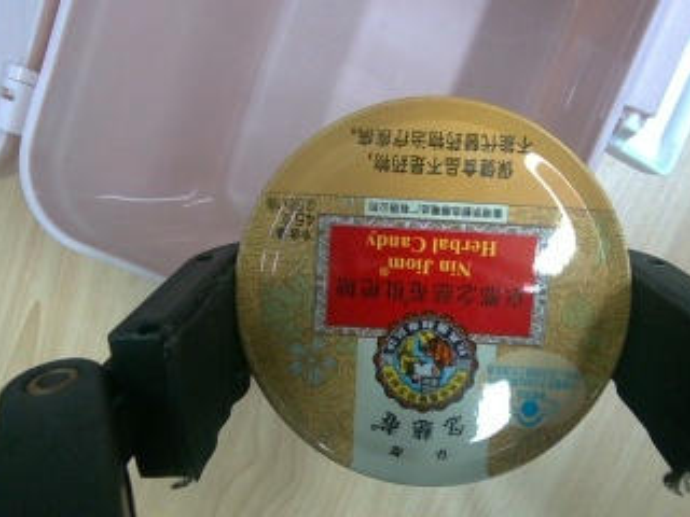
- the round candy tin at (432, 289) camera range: 3.2 in
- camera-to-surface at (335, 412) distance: 3.4 in
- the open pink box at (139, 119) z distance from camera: 7.1 in
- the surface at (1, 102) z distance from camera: 5.5 in
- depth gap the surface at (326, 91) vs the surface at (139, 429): 7.0 in
